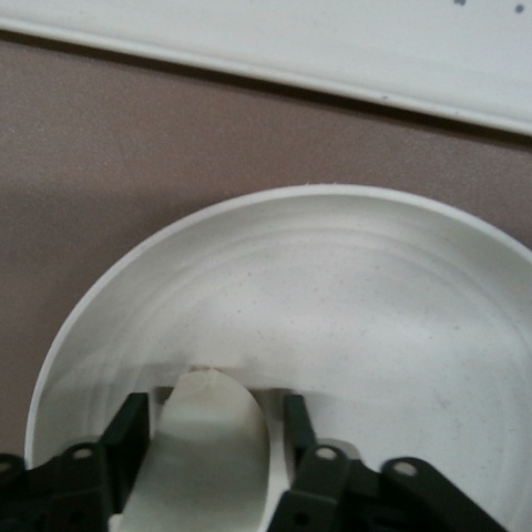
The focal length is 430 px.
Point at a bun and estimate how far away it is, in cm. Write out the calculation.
Pixel: (202, 454)
Edge pixels: (147, 450), (268, 450)
Apparent span = 268 - 147 = 121 px
Actual span ≈ 3.8 cm
Distance from the camera = focal length × actual span / apparent span = 430 × 3.8 / 121 = 13.5 cm
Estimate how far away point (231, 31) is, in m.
0.136
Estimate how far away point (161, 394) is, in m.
0.161
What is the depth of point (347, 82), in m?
0.137
